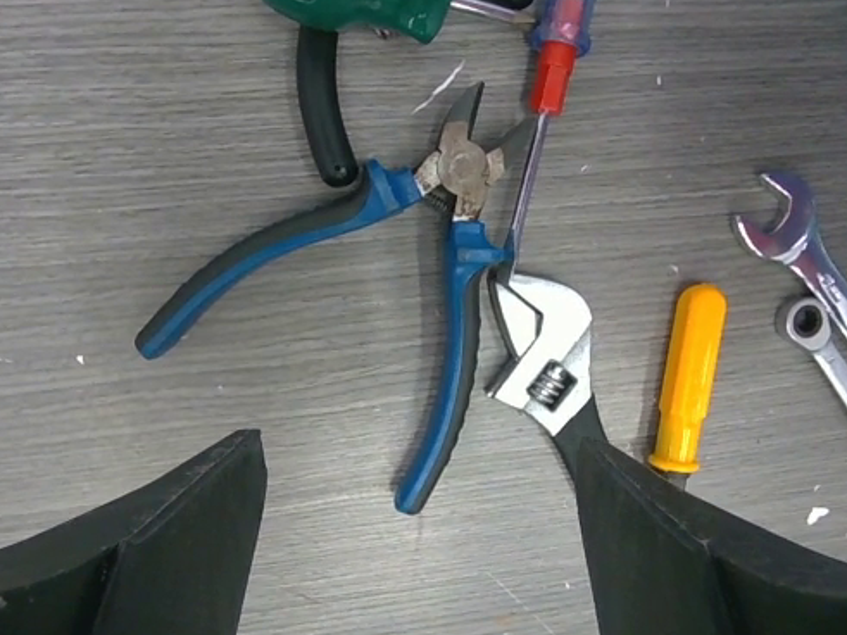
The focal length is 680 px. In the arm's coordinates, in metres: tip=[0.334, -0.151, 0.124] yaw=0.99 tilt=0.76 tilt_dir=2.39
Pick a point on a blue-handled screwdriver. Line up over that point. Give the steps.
Blue-handled screwdriver: at (559, 38)
Going straight down, the gripper lands at: (375, 375)
Error right in the image ≈ 0.060 m
Error up in the image ≈ 0.117 m
Image right, in the arm's axes = (cos(yaw), sin(yaw)) = (cos(0.99), sin(0.99)) = (0.549, 0.836)
Image up, in the arm's axes = (-sin(yaw), cos(yaw)) = (-0.836, 0.549)
Move = error right * image right + error up * image up = 0.060 * (0.549, 0.836) + 0.117 * (-0.836, 0.549) = (-0.065, 0.114) m
Goal = tip + move = (0.334, -0.151) + (-0.065, 0.114) = (0.269, -0.037) m
Length of the move = sqrt((-0.065)^2 + 0.114^2) = 0.131 m
Lined up to begin with (within 0.02 m)? 0.131 >= 0.02, so no
